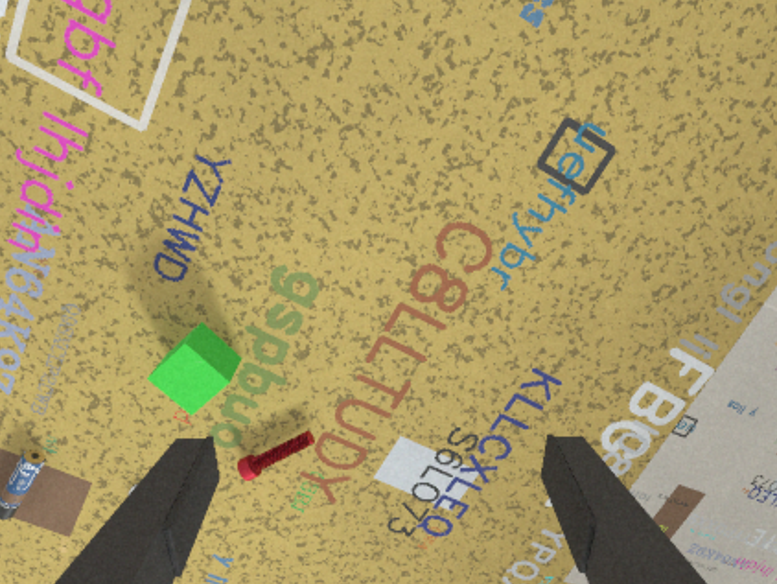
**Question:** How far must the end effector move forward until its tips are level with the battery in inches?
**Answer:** Approx. 4.4 inches

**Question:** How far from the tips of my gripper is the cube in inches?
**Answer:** Approx. 5.2 inches

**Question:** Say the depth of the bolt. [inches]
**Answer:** Approx. 11.2 inches

